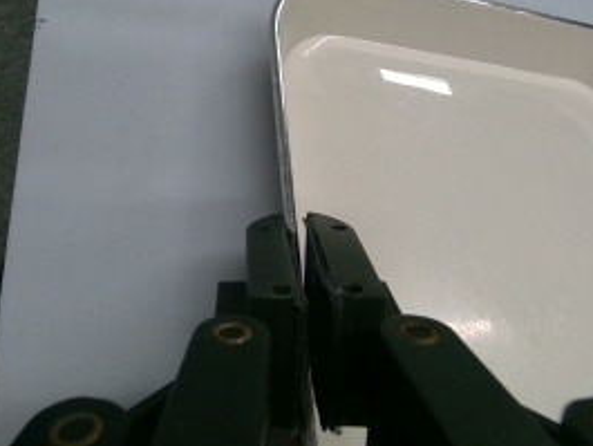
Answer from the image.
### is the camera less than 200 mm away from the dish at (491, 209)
yes

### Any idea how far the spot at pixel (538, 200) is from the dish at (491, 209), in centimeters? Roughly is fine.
2 cm

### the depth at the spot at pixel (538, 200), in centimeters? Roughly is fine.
16 cm

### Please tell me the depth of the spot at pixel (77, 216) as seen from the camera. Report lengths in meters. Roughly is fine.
0.10 m

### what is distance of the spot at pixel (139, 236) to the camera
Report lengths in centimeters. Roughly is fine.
11 cm

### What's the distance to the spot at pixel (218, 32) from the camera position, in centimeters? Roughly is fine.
14 cm

